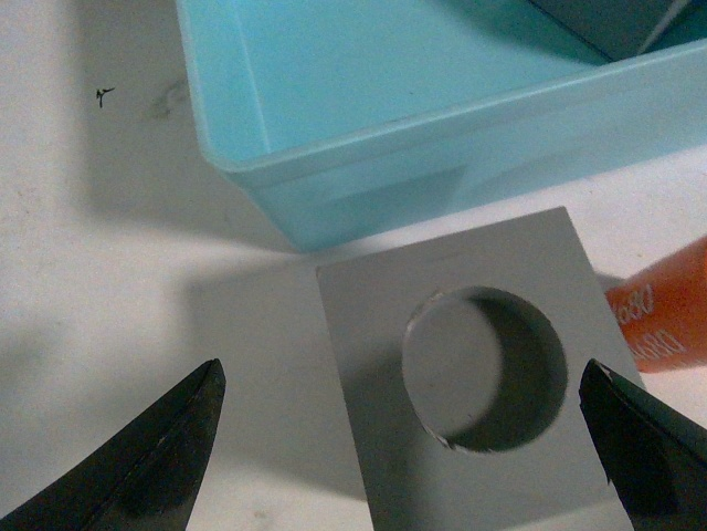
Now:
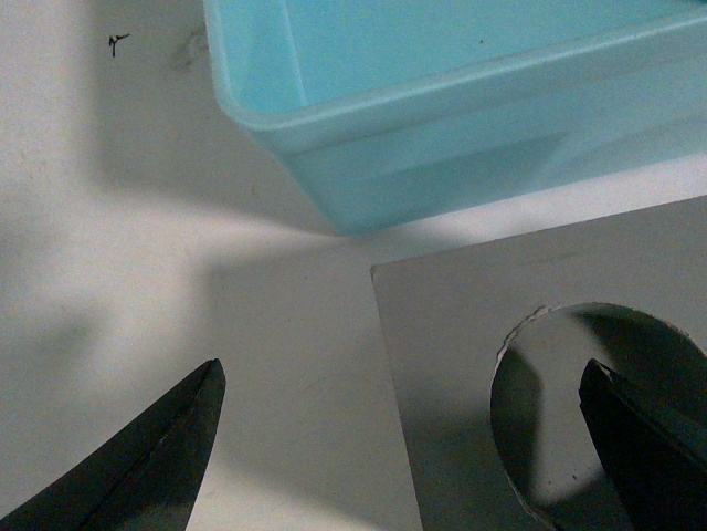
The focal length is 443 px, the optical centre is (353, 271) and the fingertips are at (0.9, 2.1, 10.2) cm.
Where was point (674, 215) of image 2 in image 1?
[536, 221]
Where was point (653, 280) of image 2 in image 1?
[516, 268]
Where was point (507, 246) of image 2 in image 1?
[413, 248]
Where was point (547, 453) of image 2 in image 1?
[449, 399]
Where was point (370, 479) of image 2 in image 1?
[328, 453]
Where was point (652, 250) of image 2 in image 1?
[516, 247]
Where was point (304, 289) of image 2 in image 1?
[269, 297]
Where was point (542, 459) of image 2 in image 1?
[446, 404]
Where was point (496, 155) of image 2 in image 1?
[414, 184]
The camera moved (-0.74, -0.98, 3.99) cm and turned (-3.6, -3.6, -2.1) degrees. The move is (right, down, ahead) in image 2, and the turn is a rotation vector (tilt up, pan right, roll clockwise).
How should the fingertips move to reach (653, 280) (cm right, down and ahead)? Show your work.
Match in image 1: (516, 268)
Lens distortion: small
Corrected for the turn = (516, 268) rotated by (3.6, 3.6, 2.1) degrees = (549, 246)
Disparity in x = 549 − 653 = -104 px
Pixels from centre = 549 − 353 = 196 px
Depth = (focal length × move right − pixels from centre × move ahead) / disparity = (443 × (-0.74) − 196 × 3.99) / (-104) = (-327.82 − 782.04) / (-104) = -1109.86 / (-104) = 10.7 cm
Right of the camera ≈ 7.4 cm
Down from the camera ≈ 0.2 cm
Offset = (right, down, depth) − fingertips = (7.4, 0.2, 10.7) − (0.9, 2.1, 10.2) = (6.5, -1.9, 0.5) cm
If I closed now, would that point be between the fingertips? no
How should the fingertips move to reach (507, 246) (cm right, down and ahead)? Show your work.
Match in image 1: (413, 248)
Lens distortion: small
Corrected for the turn = (413, 248) rotated by (3.6, 3.6, 2.1) degrees = (443, 222)
Disparity in x = 443 − 507 = -64 px
Pixels from centre = 443 − 353 = 90 px
Depth = (focal length × move right − pixels from centre × move ahead) / disparity = (443 × (-0.74) − 90 × 3.99) / (-64) = (-327.82 − 359.1) / (-64) = -686.92 / (-64) = 10.7 cm
Right of the camera = (x − centre x) × depth / focal length = (507 − 353) × 10.7 / 443 = 3.7 cm
Down from the camera = (y − centre y) × depth / focal length = (246 − 271) × 10.7 / 443 = -0.6 cm
Offset = (right, down, depth) − fingertips = (3.7, -0.6, 10.7) − (0.9, 2.1, 10.2) = (2.8, -2.7, 0.5) cm
If I closed now, would that point be between the fingertips? no
